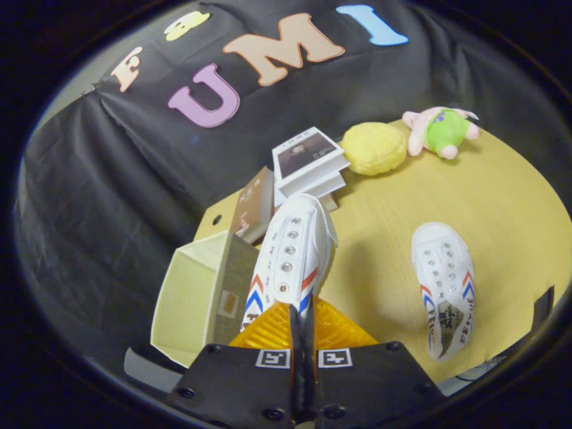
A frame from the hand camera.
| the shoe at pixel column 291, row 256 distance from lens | 143 mm |
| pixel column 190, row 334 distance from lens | 308 mm |
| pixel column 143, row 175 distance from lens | 823 mm |
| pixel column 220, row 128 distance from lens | 764 mm |
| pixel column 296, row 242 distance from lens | 150 mm |
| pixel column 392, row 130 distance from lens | 374 mm |
